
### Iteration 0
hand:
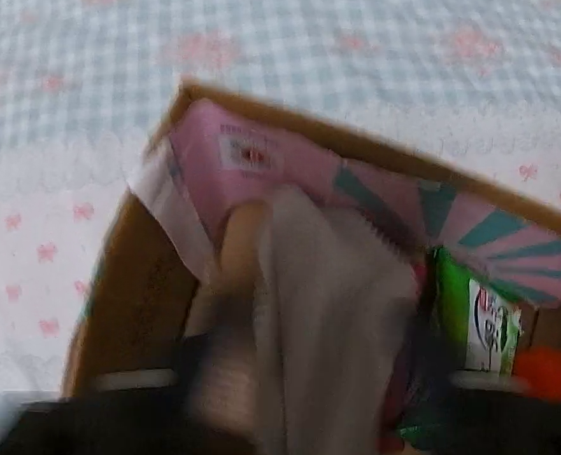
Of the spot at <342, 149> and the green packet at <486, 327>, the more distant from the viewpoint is the green packet at <486, 327>.
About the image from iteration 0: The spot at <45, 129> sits 23.4 centimetres from the camera.

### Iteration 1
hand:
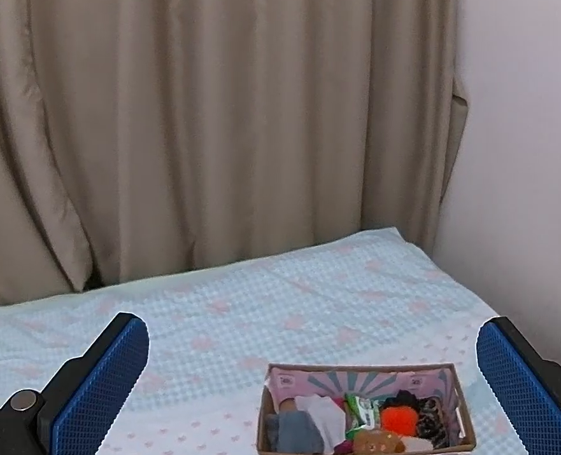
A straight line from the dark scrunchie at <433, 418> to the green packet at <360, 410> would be 11.9 centimetres long.
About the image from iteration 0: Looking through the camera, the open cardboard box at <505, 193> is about 12.6 centimetres away.
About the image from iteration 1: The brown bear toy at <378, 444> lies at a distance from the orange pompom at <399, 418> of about 6.8 centimetres.
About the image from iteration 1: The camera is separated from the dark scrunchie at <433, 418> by 54.3 centimetres.
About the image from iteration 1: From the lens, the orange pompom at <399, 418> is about 53.8 centimetres away.
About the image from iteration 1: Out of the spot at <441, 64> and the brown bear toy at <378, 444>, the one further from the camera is the spot at <441, 64>.
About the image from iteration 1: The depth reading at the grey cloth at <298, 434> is 50.6 centimetres.
